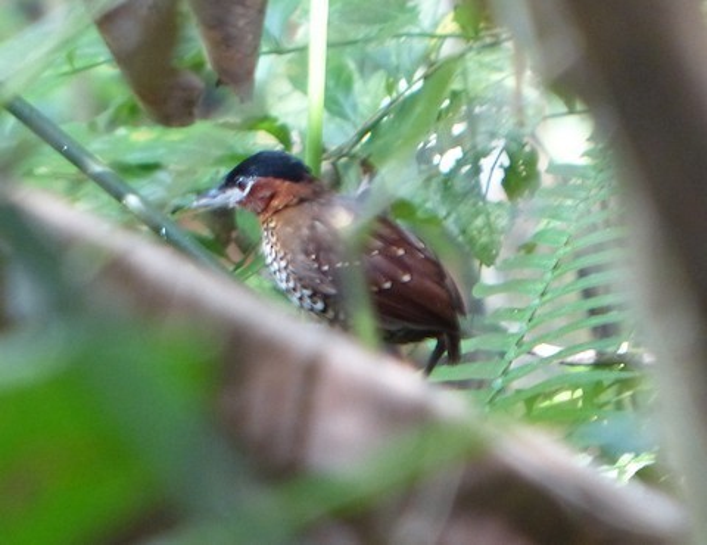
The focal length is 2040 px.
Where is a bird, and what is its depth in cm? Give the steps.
Location: (326, 262)
Edge pixels: (229, 174), (458, 336)
Apparent size = sqrt((458 - 229)**2 + (336 - 174)**2) = 281 px
Real size ~ 13.5 cm
Depth = focal length * real size / apparent size = 2040 * 13.5 / 281 = 98.0 cm
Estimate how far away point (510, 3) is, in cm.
46.0
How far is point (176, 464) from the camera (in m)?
0.453
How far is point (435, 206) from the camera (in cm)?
95.3
